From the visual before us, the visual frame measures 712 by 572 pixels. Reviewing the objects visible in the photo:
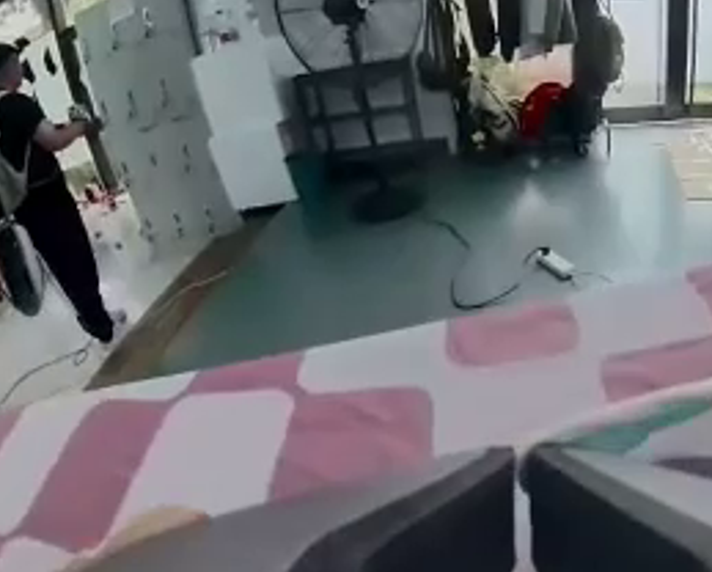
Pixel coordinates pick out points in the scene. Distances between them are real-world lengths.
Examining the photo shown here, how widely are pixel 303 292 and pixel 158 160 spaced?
1809 mm

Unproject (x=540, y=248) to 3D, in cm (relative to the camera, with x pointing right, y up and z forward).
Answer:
(69.6, 13.9, 148.2)

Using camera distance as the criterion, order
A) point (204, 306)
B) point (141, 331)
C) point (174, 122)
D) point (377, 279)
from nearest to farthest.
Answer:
point (377, 279)
point (204, 306)
point (141, 331)
point (174, 122)

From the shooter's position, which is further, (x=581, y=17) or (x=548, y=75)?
(x=548, y=75)

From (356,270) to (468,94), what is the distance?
139.5 centimetres

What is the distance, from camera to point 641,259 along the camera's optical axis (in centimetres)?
127.7

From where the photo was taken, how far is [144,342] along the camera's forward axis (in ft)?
6.91

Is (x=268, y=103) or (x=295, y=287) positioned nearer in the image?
(x=295, y=287)

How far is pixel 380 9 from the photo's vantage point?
2.03 m

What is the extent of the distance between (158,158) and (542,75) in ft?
8.88

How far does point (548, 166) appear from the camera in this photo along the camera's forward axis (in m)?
2.20

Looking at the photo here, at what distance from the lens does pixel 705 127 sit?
214.3 centimetres

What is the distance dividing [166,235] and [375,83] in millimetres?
1861

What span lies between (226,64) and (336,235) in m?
1.25

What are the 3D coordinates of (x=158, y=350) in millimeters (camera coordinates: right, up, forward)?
(-892, -289, 1938)

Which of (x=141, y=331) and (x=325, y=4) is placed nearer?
(x=325, y=4)

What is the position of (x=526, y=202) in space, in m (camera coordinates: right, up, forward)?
(0.818, 0.416, 1.893)

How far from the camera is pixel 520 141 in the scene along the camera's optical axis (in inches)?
95.71

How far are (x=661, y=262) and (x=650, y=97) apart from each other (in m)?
2.11

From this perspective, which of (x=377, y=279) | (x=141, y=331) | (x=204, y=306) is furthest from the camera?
(x=141, y=331)

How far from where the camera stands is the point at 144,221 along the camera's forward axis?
10.369 ft

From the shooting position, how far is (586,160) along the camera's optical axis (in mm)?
2127

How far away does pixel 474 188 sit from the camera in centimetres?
217.4
